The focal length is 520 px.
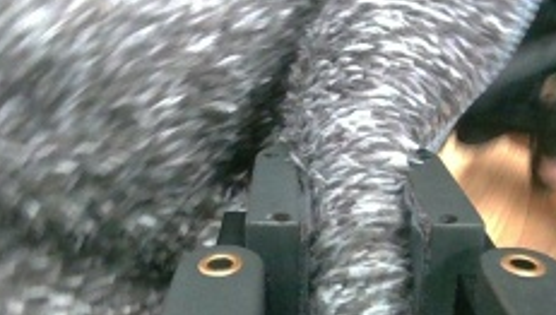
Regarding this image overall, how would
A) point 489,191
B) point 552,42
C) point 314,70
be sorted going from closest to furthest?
point 314,70 → point 552,42 → point 489,191

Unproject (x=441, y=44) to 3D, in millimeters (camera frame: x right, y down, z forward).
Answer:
(33, -22, 104)

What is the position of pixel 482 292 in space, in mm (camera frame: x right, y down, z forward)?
(28, 19, 70)

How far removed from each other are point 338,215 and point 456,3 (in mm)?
50

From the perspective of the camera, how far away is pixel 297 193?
9.2 centimetres

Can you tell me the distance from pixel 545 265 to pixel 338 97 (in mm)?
49

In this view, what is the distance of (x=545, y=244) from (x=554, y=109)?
0.373ft

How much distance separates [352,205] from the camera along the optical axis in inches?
3.64

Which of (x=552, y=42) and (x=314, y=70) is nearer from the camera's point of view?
(x=314, y=70)

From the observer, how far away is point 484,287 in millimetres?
69

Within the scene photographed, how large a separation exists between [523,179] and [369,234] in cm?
19.7

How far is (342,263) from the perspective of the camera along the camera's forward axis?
87 millimetres

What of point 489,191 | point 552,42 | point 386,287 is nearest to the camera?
point 386,287

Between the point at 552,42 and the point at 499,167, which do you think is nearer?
the point at 552,42

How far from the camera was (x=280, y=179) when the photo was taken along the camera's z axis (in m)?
0.096

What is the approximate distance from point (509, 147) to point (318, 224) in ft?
0.688

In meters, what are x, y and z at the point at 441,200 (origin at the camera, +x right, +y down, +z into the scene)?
(0.027, 0.007, 0.085)

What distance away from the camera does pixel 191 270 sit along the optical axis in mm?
72

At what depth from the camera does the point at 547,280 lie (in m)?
0.069

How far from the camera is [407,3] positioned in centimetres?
10.4

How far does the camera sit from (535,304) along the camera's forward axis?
0.064m

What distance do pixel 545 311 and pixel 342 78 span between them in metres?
0.058

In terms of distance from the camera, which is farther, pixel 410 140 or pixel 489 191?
pixel 489 191
